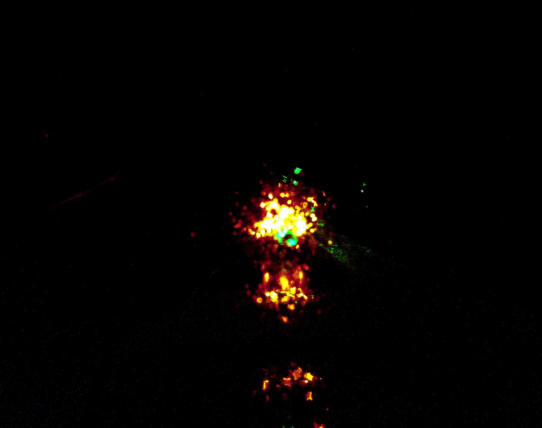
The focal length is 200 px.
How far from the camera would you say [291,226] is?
320 inches

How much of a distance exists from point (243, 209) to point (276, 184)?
11073 mm

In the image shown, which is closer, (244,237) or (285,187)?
(244,237)

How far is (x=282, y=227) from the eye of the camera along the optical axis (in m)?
8.17

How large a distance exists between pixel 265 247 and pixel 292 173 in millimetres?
49517

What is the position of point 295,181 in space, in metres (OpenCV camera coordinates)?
(5.41, -8.19, 53.49)

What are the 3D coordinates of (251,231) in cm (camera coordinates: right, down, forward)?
(-194, 153, 1677)

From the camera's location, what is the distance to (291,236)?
8068 mm

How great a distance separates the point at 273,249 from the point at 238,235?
6346 millimetres

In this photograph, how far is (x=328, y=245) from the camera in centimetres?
831

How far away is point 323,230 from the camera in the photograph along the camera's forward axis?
1464cm

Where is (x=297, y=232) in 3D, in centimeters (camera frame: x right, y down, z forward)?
(90, 78, 811)

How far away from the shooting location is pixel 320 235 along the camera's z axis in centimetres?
1183

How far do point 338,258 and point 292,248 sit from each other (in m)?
2.47

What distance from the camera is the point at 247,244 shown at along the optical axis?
31.9 feet

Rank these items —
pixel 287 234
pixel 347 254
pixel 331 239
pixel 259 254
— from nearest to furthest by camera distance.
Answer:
1. pixel 347 254
2. pixel 259 254
3. pixel 287 234
4. pixel 331 239

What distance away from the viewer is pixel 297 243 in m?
8.28

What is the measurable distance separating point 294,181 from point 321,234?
42.5 metres

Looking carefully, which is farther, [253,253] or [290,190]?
[290,190]

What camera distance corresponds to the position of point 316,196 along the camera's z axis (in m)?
30.7

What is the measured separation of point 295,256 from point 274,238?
3.52 ft

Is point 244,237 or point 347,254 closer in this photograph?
point 347,254

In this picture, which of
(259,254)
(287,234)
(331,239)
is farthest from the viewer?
(331,239)
